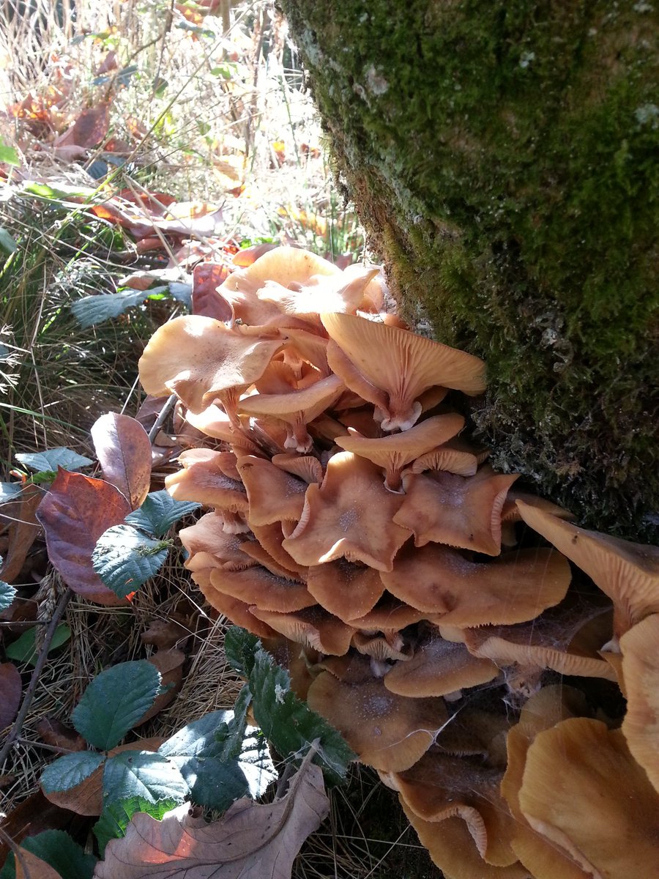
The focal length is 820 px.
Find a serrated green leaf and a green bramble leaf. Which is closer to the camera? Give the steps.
Serrated green leaf: at (295, 720), depth ≈ 34.1 cm
Green bramble leaf: at (115, 703), depth ≈ 38.4 cm
Depths: 34.1 < 38.4
Answer: serrated green leaf
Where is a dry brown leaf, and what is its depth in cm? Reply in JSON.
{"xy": [124, 455], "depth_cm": 46.8}
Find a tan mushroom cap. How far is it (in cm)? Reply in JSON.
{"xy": [477, 585], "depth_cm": 31.6}
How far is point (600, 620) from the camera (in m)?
0.315
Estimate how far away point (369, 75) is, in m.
0.298
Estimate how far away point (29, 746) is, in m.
0.426
